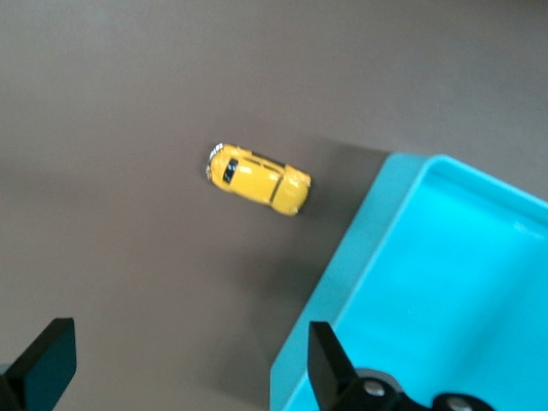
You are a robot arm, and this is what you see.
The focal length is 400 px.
Question: Is the yellow beetle car to the right of the parallel jaws? Yes or no?
Answer: Yes.

Question: To get to the turquoise bin at (430,292), must the yellow beetle car move right or left in the picture?
Answer: right

Question: Would moving the gripper ahead by 10 centimeters leave its fingertips short of the yellow beetle car? Yes or no?
Answer: Yes.

